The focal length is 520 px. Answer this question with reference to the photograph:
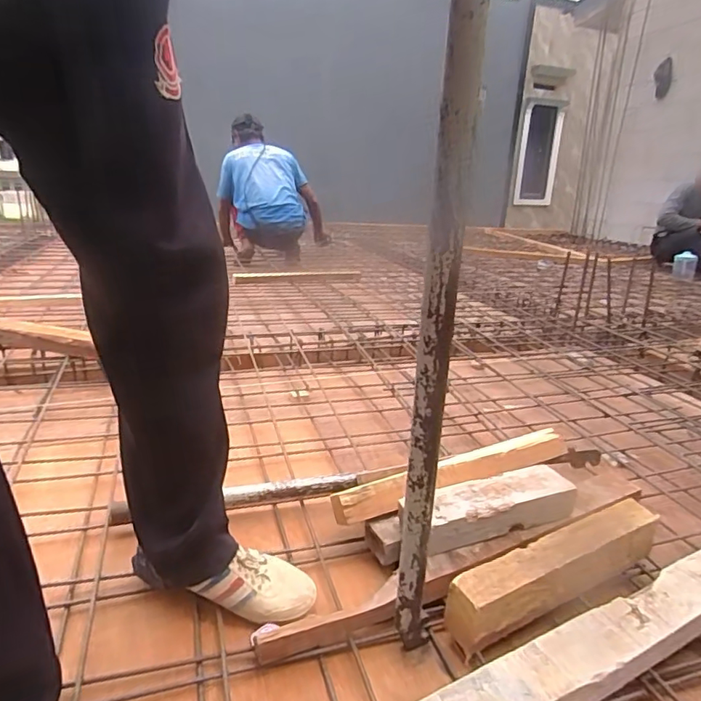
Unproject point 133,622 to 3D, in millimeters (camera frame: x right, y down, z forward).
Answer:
(-272, 340, 650)

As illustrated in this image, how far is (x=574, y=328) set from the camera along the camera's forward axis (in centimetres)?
212.7

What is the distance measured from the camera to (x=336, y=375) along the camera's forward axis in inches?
60.89

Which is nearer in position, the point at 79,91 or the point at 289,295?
the point at 79,91

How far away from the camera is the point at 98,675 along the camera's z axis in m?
0.575

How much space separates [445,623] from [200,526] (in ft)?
1.079

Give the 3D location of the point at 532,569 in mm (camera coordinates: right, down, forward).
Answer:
(227, 274, 648)

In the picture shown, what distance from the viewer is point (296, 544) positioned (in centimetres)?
81.6

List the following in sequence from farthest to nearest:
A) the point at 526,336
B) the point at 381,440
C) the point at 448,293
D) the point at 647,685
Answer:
1. the point at 526,336
2. the point at 381,440
3. the point at 647,685
4. the point at 448,293

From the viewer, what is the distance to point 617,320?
2.342 meters

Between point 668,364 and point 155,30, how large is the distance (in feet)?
6.489

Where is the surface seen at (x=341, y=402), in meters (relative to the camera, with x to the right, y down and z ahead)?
(-0.025, 0.138, 1.380)

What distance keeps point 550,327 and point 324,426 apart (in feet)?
4.398

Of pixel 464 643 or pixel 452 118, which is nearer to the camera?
pixel 452 118

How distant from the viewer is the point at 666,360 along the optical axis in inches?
75.38

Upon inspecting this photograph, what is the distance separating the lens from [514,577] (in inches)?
24.74

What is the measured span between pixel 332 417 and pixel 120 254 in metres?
0.743

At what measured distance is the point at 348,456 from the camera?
106.8 centimetres

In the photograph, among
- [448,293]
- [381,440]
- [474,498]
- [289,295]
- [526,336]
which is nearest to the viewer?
[448,293]

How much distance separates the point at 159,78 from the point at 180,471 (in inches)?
16.42

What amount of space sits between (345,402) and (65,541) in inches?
28.82

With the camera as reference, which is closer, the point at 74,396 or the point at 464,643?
the point at 464,643

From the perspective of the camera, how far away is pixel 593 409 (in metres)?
1.395
